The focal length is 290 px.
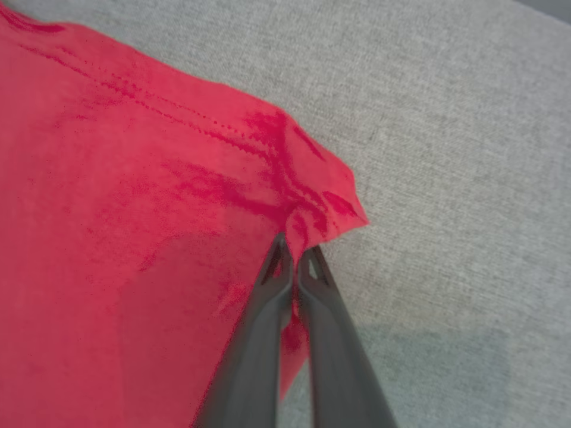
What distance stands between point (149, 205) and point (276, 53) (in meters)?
0.077

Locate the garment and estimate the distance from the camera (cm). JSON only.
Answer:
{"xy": [81, 208], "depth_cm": 10.8}

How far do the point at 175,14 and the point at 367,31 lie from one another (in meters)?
0.078

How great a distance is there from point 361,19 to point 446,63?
0.129 ft

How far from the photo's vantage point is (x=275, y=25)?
0.383 ft

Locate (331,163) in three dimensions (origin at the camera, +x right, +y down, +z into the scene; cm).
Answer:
(1.7, -1.9, 10.9)

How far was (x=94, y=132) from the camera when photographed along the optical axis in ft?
0.360

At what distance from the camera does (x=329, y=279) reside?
0.086 metres

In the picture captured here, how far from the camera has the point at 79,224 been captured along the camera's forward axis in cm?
10.8

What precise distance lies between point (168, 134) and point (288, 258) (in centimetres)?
6.6

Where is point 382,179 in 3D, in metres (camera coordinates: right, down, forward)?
(0.037, -0.013, 0.113)

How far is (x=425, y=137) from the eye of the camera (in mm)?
115

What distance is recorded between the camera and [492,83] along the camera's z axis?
4.66 inches

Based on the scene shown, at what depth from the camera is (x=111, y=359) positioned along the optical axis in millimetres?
107

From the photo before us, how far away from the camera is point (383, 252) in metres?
0.112
